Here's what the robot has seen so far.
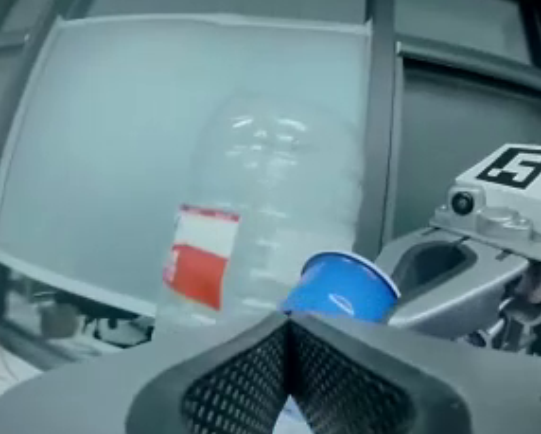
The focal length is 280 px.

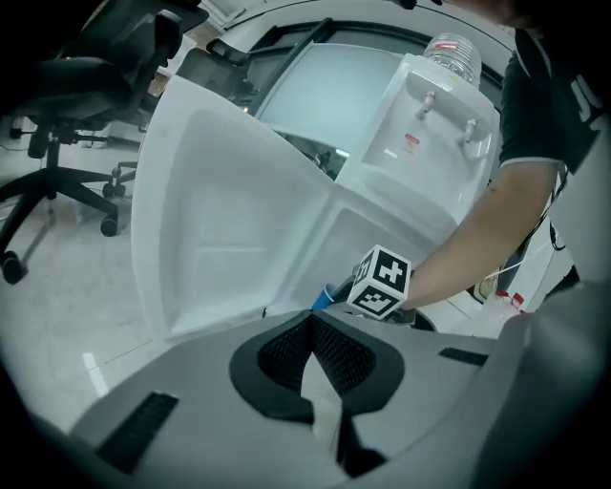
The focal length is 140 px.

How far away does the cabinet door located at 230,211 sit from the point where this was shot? 19.5 cm.
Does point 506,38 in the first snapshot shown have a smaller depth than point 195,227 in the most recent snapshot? No.
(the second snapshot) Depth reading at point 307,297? 40.6 cm.
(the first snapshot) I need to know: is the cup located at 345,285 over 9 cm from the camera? Yes.
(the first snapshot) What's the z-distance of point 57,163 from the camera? 109.9 cm.
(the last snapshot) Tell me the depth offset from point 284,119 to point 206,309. -80.3 cm.
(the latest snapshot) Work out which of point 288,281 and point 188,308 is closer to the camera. Point 188,308.
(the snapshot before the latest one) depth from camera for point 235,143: 31.5 cm.
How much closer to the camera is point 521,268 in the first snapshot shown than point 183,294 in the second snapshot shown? 5.4 cm.
